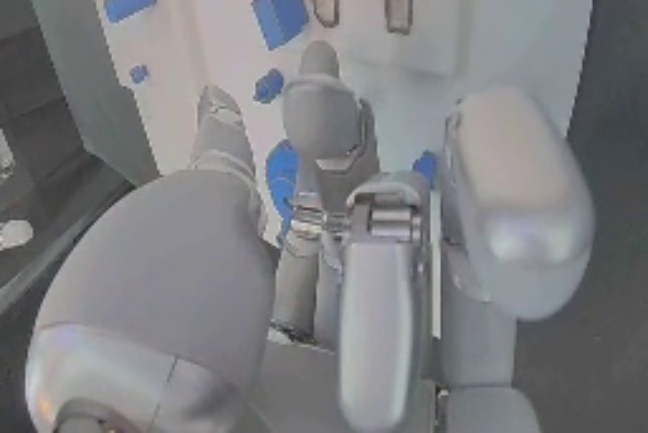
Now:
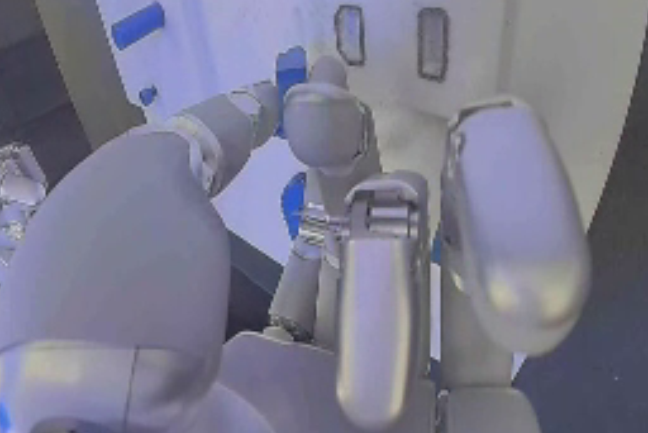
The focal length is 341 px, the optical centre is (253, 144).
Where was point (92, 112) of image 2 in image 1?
[83, 103]
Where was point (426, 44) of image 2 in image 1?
[392, 0]
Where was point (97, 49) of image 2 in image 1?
[90, 32]
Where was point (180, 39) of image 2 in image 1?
[170, 13]
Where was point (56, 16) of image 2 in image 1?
[50, 5]
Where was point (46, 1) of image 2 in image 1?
out of view
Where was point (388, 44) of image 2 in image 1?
[358, 2]
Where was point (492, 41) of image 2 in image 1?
out of view
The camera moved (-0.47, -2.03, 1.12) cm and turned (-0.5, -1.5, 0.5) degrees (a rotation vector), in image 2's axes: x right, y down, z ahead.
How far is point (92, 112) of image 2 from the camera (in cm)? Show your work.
In image 1: (83, 103)
Lens distortion: too large to triangulate
Estimated depth ≈ 57.6 cm
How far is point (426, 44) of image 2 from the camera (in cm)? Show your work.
In image 1: (392, 0)
Lens distortion: too large to triangulate
Estimated depth ≈ 12.1 cm
